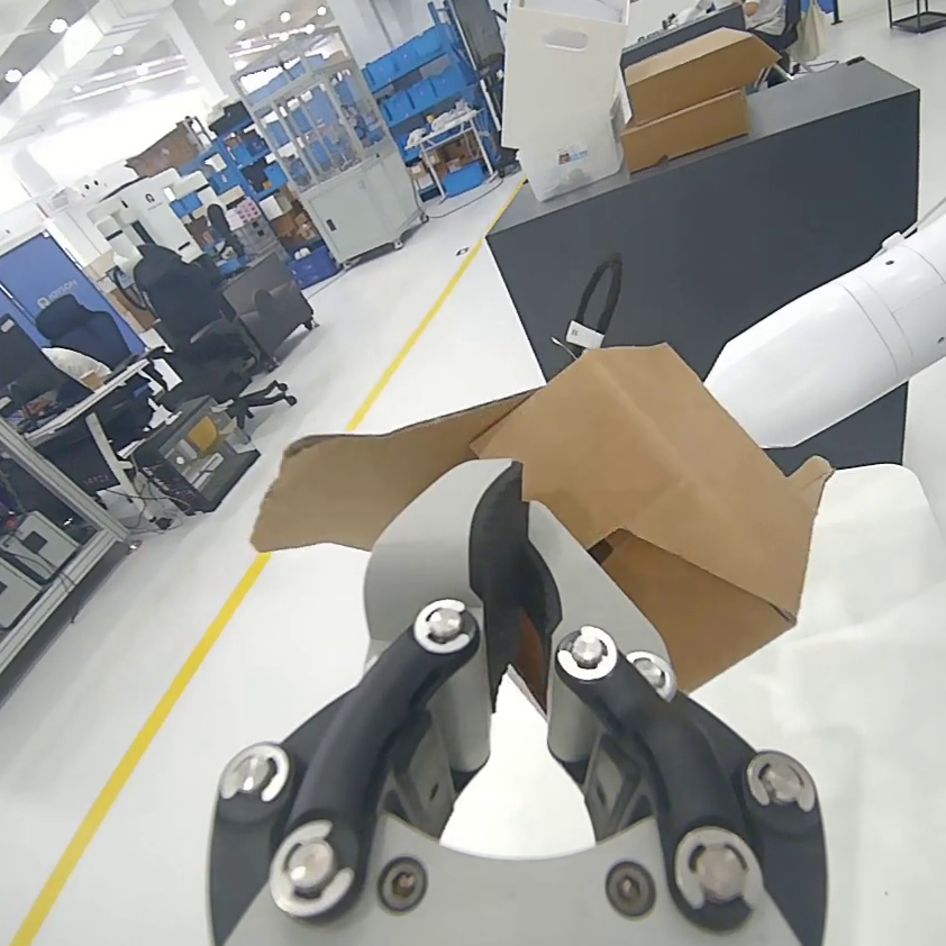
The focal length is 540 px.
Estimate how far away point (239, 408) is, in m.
3.374
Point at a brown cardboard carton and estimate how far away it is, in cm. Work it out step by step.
Position in the image: (720, 61)
Endpoints: (628, 95), (767, 45)
Span in the image = sqrt((767 - 628)^2 + (95 - 45)^2) = 148 px
Real span ≈ 22.3 cm
Depth = focal length * real span / span in the image = 540 * 22.3 / 148 = 81.4 cm
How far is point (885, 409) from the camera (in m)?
1.114
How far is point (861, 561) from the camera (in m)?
0.504
